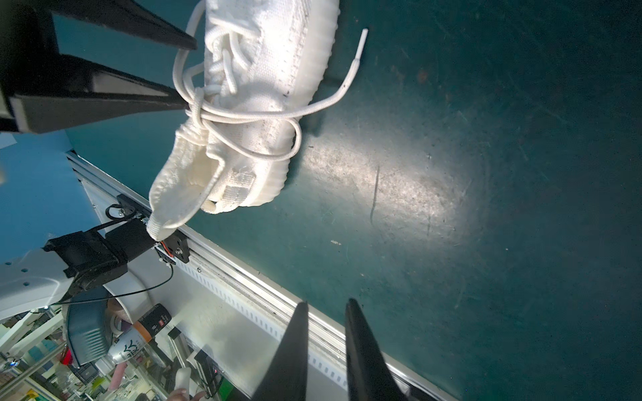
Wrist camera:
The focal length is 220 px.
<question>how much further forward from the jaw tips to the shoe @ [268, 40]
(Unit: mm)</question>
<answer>Around 107mm</answer>
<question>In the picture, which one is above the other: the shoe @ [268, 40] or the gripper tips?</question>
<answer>The shoe @ [268, 40]</answer>
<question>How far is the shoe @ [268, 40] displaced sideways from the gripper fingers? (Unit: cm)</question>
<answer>3.3cm to the left</answer>
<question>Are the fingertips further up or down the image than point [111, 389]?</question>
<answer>Up</answer>
